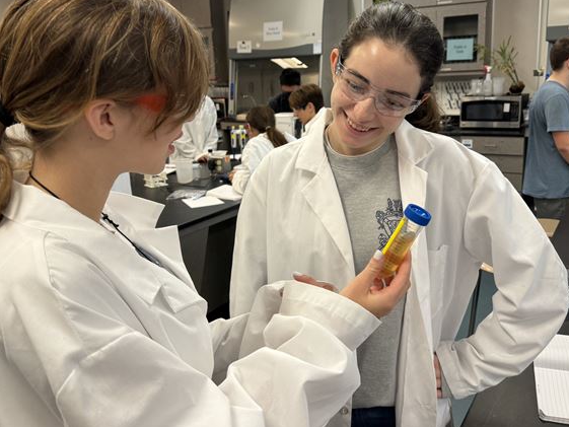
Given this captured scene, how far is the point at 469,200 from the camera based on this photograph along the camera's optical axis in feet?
3.63

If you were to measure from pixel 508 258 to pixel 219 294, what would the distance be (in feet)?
7.62

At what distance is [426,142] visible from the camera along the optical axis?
3.76 ft

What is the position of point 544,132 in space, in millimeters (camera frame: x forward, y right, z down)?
(3065, 1613, -504)

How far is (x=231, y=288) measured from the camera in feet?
4.22

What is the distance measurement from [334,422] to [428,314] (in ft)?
1.04

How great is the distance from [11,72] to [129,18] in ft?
0.55

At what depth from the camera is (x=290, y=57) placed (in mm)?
5684

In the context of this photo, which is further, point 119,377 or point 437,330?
point 437,330

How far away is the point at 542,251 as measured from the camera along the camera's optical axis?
1051mm

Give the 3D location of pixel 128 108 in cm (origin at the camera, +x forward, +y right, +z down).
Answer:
(69, -21, -14)

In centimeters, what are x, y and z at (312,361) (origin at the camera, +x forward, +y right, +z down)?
(80, 4, 23)

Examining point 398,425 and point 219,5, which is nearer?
point 398,425

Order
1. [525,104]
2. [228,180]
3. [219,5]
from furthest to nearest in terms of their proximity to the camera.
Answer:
[219,5]
[525,104]
[228,180]

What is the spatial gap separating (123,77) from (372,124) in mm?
573

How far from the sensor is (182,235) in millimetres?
2512

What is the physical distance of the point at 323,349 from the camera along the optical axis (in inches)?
31.7

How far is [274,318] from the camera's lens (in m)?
0.90

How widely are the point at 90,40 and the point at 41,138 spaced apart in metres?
0.16

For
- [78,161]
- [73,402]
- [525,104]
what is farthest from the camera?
[525,104]

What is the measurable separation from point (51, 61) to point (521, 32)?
5.36m

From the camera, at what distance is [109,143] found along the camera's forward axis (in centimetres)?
70

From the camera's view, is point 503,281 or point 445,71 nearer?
point 503,281
